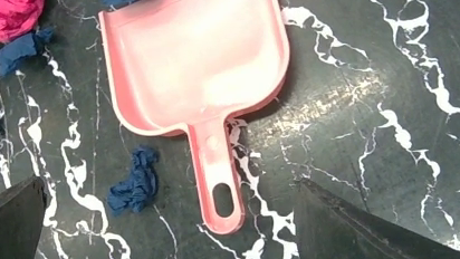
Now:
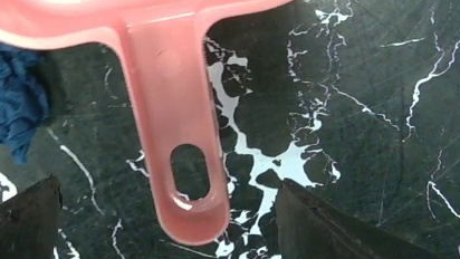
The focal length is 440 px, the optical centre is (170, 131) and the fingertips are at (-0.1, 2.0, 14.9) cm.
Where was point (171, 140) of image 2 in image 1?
[213, 182]
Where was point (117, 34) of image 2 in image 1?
[187, 126]
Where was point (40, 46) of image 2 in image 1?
[153, 133]
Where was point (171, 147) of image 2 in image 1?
[212, 186]
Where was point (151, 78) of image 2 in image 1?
[204, 151]
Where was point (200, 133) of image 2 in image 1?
[227, 176]
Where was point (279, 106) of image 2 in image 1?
[282, 180]
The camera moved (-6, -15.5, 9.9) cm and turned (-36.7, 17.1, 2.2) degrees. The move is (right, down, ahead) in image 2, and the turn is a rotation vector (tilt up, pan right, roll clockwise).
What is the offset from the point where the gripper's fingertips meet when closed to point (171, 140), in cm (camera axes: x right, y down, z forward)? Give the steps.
Match in image 1: (213, 182)
Lens distortion: small
With the camera's turn undone = (213, 182) rotated by (36.7, -17.1, -2.2) degrees = (68, -127)
Parallax in y = -127 - 140 = -267 px
Pixels from centre = -127 - 131 = -258 px
Depth = (focal length * move down - pixels from centre * move ahead) / parallax = (440 * (-15.5) - (-258) * 9.9) / (-267) = (-6820 - (-2554.2)) / (-267) = -4265.8 / (-267) = 16.0 cm
Right of the camera = (x - centre x) * depth / focal length = (171 - 170) * 16.0 / 440 = 0.0 cm
Down from the camera = (y - centre y) * depth / focal length = (140 - 131) * 16.0 / 440 = 0.3 cm
Offset = (right, down, depth) - fingertips = (0.0, 0.3, 16.0) - (-0.1, 2.0, 14.9) = (0.1, -1.7, 1.1) cm
Between the fingers? no
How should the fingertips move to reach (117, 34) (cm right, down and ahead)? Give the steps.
Match in image 1: (187, 126)
Lens distortion: small
With the camera's turn undone = (187, 126) rotated by (36.7, -17.1, -2.2) degrees = (27, -213)
Parallax in y = -213 - 34 = -247 px
Pixels from centre = -213 - 131 = -344 px
Depth = (focal length * move down - pixels from centre * move ahead) / parallax = (440 * (-15.5) - (-344) * 9.9) / (-247) = (-6820 - (-3405.6)) / (-247) = -3414.4 / (-247) = 13.8 cm
Right of the camera = (x - centre x) * depth / focal length = (117 - 170) * 13.8 / 440 = -1.7 cm
Down from the camera = (y - centre y) * depth / focal length = (34 - 131) * 13.8 / 440 = -3.0 cm
Offset = (right, down, depth) - fingertips = (-1.7, -3.0, 13.8) - (-0.1, 2.0, 14.9) = (-1.6, -5.0, -1.1) cm
Between the fingers? no
